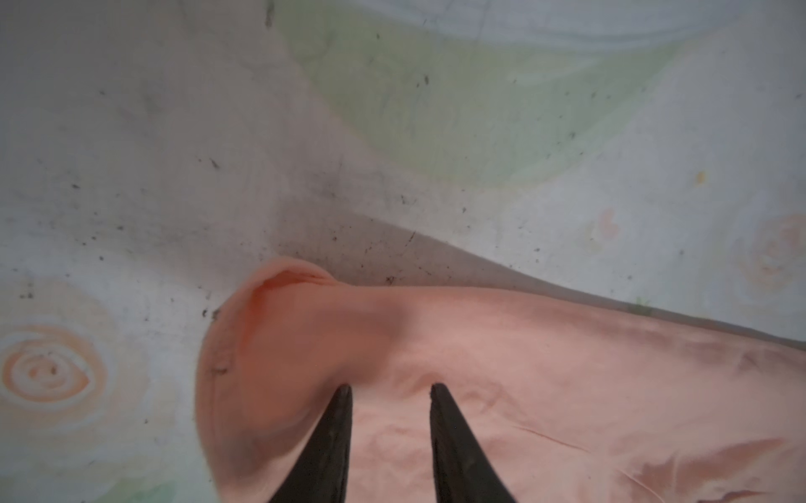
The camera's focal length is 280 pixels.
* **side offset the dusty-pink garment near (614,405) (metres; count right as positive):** 0.119
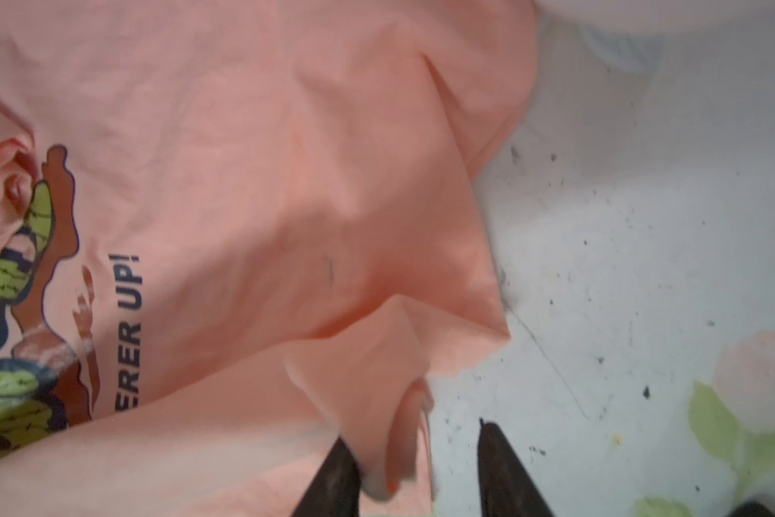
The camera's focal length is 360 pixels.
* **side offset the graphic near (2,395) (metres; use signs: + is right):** -0.229
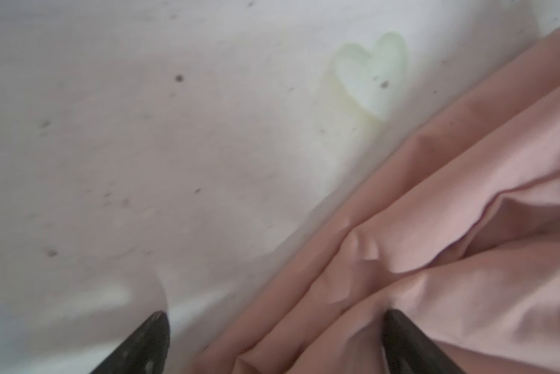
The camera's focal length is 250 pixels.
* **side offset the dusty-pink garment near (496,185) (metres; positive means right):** 0.080
